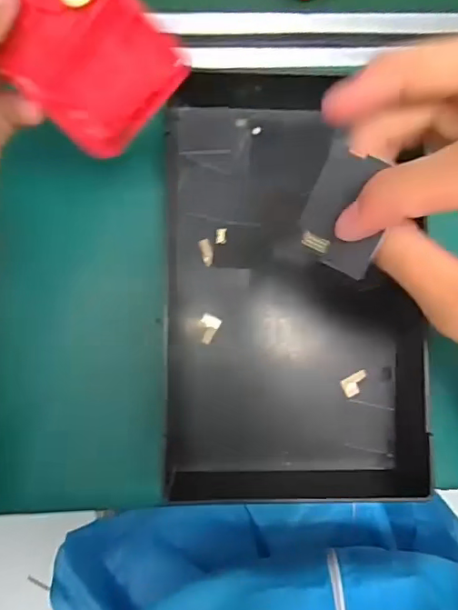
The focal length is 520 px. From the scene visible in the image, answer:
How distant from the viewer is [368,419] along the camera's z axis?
1.167ft

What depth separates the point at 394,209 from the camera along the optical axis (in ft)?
0.538

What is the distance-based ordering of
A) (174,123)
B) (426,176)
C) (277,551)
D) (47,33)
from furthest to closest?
(277,551), (174,123), (47,33), (426,176)

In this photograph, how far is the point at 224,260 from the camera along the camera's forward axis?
351 millimetres

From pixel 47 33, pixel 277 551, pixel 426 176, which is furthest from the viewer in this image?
pixel 277 551

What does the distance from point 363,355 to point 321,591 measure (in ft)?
0.487

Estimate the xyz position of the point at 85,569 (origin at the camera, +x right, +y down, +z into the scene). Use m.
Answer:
(-0.122, 0.226, 0.442)

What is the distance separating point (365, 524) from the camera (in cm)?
40.1

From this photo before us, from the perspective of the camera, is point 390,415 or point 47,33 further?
point 390,415

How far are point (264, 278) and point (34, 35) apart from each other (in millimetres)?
201

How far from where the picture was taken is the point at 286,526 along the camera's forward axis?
0.393 metres

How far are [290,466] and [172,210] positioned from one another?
0.627ft

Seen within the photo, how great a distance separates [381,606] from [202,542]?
0.165 m

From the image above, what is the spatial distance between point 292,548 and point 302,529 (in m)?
0.016

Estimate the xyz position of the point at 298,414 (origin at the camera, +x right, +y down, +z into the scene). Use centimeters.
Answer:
(4.9, 7.6, 36.0)

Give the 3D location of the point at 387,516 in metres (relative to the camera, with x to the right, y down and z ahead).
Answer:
(0.126, 0.168, 0.410)

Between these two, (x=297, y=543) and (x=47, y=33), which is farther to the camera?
(x=297, y=543)

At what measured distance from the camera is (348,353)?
0.360m

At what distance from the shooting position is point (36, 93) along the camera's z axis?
22.9 centimetres

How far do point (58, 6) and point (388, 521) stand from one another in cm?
40.5

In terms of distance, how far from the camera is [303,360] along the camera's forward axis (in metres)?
0.361

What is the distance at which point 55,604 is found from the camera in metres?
0.459
